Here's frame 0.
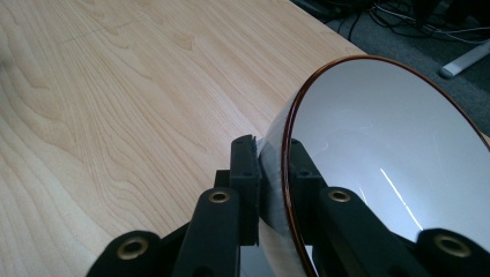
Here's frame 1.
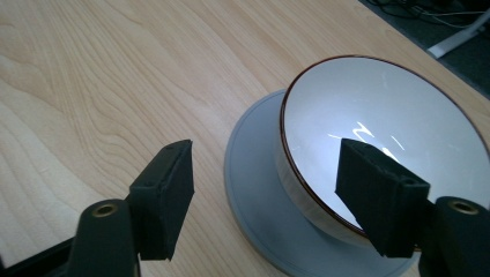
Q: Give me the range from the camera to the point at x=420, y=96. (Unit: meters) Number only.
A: 0.159
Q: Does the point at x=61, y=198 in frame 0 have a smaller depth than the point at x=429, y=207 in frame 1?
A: no
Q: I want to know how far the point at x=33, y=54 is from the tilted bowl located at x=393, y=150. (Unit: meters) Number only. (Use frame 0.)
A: 0.381
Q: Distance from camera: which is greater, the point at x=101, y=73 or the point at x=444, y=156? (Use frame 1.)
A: point at x=101, y=73
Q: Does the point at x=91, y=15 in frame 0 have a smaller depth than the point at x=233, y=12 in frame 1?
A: no
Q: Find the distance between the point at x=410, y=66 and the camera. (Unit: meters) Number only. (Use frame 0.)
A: 1.407
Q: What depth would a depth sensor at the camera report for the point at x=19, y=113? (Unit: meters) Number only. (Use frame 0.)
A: 0.249
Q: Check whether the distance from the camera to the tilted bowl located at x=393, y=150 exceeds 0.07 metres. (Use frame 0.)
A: yes
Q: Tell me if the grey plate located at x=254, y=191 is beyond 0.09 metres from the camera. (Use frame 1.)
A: yes
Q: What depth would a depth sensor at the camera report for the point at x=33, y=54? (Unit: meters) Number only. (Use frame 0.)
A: 0.293
